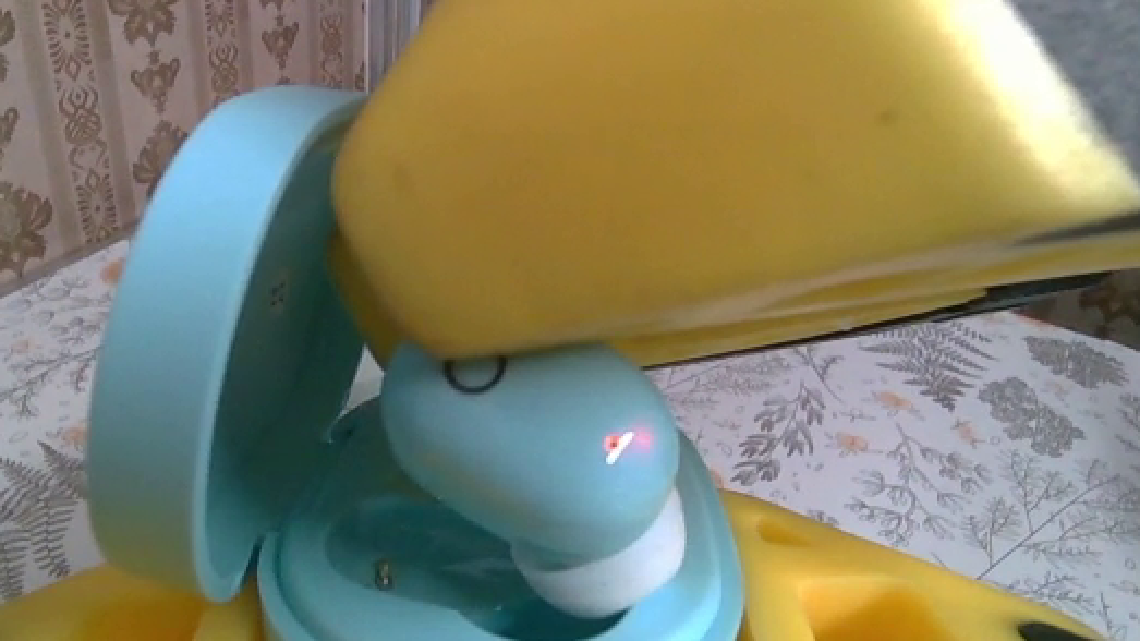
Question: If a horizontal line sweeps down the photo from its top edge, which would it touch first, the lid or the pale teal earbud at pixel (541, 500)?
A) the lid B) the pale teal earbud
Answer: A) the lid

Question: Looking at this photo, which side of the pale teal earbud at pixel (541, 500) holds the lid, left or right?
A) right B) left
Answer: B) left

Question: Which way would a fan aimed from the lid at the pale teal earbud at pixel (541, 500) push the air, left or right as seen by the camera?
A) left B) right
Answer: B) right

